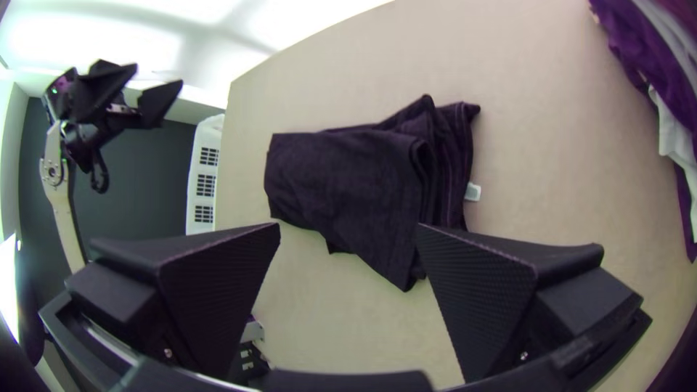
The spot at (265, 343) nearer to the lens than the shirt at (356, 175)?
No.
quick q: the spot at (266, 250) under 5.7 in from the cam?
Yes.
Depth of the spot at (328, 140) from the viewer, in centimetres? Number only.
33.6
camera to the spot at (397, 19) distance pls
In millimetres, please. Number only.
321
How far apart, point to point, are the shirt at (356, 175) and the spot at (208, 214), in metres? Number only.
1.020
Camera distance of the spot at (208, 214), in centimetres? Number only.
103.3
